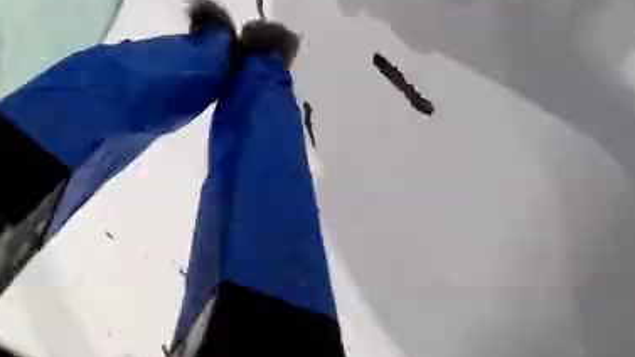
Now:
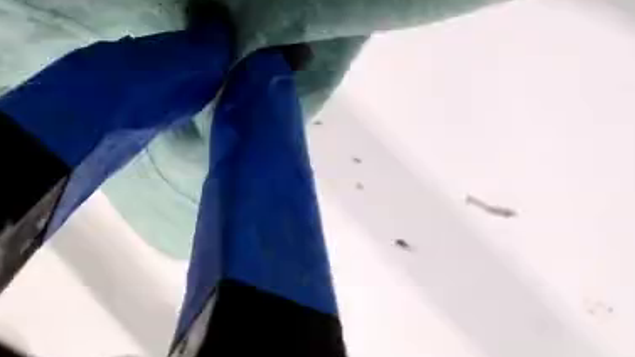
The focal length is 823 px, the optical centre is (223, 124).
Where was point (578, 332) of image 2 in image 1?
[66, 327]
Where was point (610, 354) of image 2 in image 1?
[81, 346]
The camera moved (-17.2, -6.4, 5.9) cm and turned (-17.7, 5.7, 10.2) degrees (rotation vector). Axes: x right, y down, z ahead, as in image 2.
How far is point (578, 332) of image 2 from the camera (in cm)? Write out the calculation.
Match in image 1: (66, 327)
Lens distortion: small
Without the rotation = (66, 327) rotated by (17.7, -5.7, -10.2) degrees = (2, 103)
Parallax in x = 2 - 578 = -576 px
Pixels from centre = 2 - 223 = -221 px
Depth = (focal length * move right - pixels from centre * move ahead) / parallax = (823 * (-17.2) - (-221) * 5.9) / (-576) = (-14155.6 - (-1303.9)) / (-576) = -12851.7 / (-576) = 22.3 cm
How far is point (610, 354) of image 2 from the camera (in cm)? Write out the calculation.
Match in image 1: (81, 346)
Lens distortion: small
Without the rotation = (81, 346) rotated by (17.7, -5.7, -10.2) degrees = (21, 118)
Parallax in x = 21 - 610 = -589 px
Pixels from centre = 21 - 223 = -202 px
Depth = (focal length * move right - pixels from centre * move ahead) / parallax = (823 * (-17.2) - (-202) * 5.9) / (-589) = (-14155.6 - (-1191.8)) / (-589) = -12963.8 / (-589) = 22.0 cm
